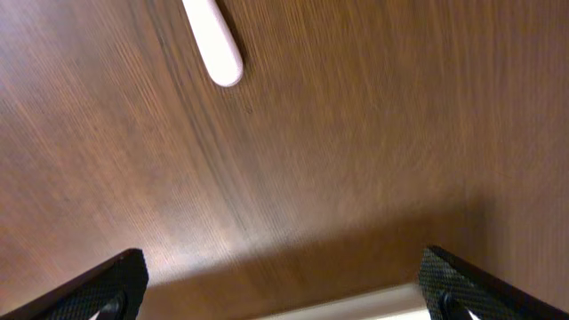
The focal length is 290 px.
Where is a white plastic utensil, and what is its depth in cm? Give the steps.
Pixel: (212, 35)
Endpoints: (198, 46), (230, 33)
Size in the image = sqrt((230 - 198)^2 + (46 - 33)^2) = 35 px
Physical size: about 2.1 cm
Distance from the camera = focal length * physical size / size in the image = 290 * 2.1 / 35 = 17.4 cm
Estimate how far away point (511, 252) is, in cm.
22.0
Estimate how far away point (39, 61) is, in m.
0.18
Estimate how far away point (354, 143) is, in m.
0.20
